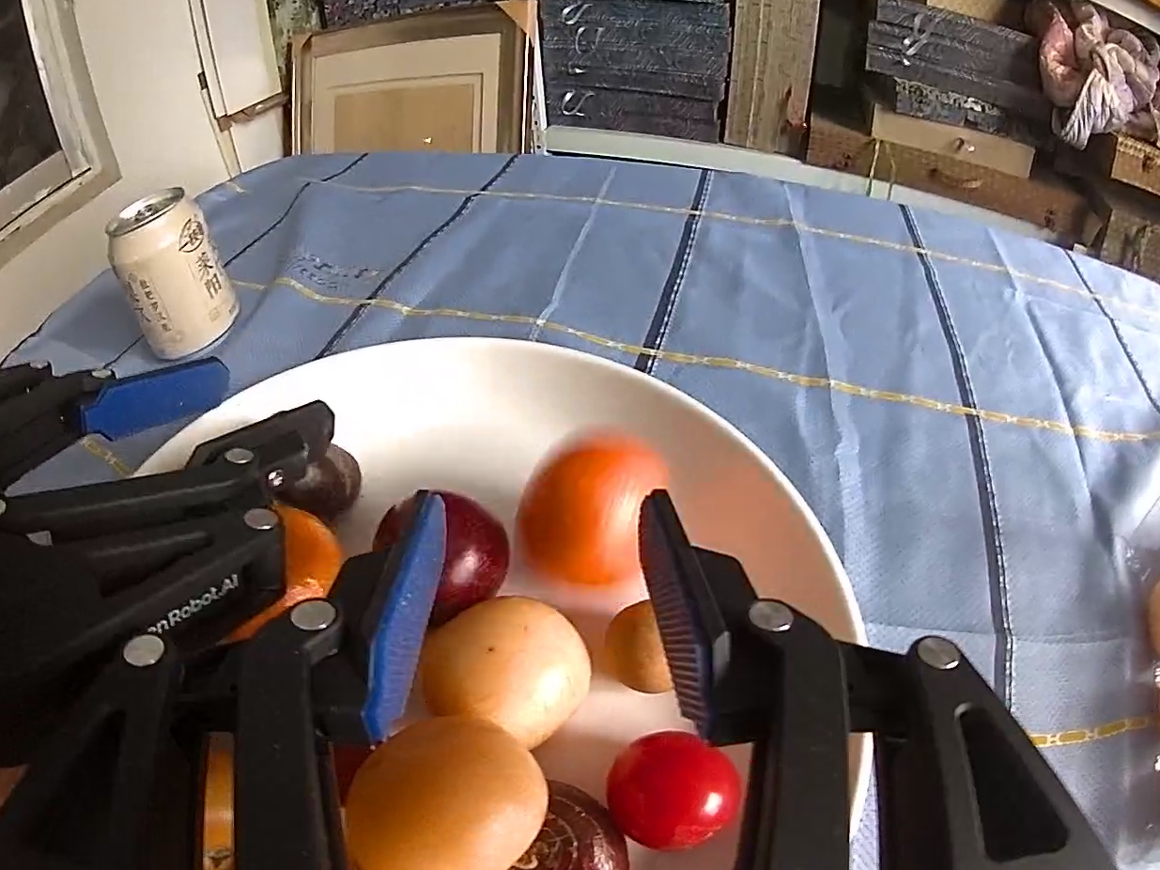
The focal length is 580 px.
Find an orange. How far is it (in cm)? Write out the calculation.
Position in the image: (582, 502)
Edges: (564, 580), (613, 434)
Apparent size = √((613 − 564)² + (580 − 434)²) = 154 px
Actual size ≈ 4.2 cm
Depth = focal length × actual size / apparent size = 580 × 4.2 / 154 = 15.8 cm
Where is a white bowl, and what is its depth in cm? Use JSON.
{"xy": [467, 417], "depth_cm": 22.0}
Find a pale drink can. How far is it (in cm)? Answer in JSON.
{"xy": [164, 260], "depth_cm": 26.5}
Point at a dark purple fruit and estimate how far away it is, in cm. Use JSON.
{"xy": [572, 846], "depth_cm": 9.5}
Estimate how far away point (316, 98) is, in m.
1.24
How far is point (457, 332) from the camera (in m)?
0.30
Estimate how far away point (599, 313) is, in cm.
30.1
